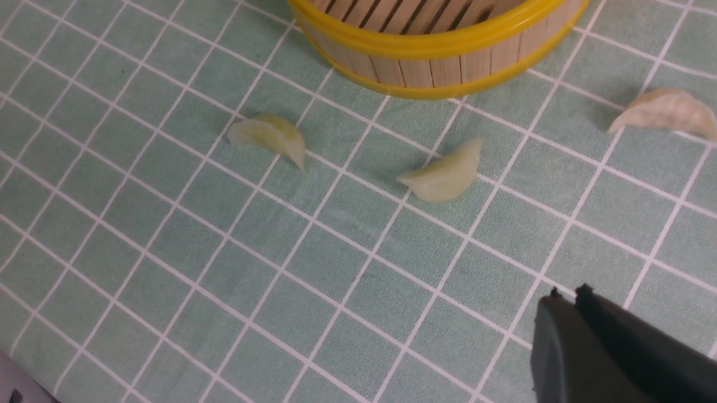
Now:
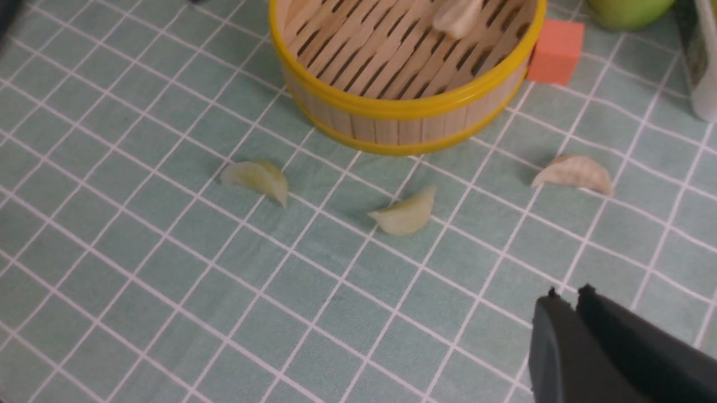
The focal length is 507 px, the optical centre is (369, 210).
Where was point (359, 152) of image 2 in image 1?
[388, 97]
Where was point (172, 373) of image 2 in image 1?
[194, 358]
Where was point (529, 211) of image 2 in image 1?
[605, 165]
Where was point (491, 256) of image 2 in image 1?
[556, 224]
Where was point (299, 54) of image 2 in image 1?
out of view
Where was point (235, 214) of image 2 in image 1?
[248, 178]
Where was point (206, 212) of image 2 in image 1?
[217, 177]
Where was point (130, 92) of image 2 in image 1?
[125, 38]
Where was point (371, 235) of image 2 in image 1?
[404, 200]
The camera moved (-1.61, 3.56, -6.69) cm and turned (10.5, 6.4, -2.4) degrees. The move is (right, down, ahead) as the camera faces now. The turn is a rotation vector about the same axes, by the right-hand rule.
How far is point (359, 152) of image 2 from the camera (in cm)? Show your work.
In image 1: (388, 97)
Lens distortion: small
Corrected for the turn = (388, 97) rotated by (-10.5, -6.4, 2.4) degrees = (334, 191)
Shift in y = 191 - 152 = 39 px
Pixels from centre = 191 - 210 = -19 px
Depth = (focal length * move down - pixels from centre * move ahead) / shift = (507 * 3.56 - (-19) * (-6.69)) / 39 = (1804.92 - 127.11) / 39 = 1677.81 / 39 = 43.0 cm
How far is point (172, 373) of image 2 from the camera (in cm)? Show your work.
In image 1: (194, 358)
Lens distortion: small
Corrected for the turn = (194, 358) rotated by (-10.5, -6.4, 2.4) degrees = (102, 466)
Shift in y = 466 - 373 = 93 px
Pixels from centre = 466 - 210 = 256 px
Depth = (focal length * move down - pixels from centre * move ahead) / shift = (507 * 3.56 - 256 * (-6.69)) / 93 = (1804.92 - (-1712.64)) / 93 = 3517.56 / 93 = 37.8 cm
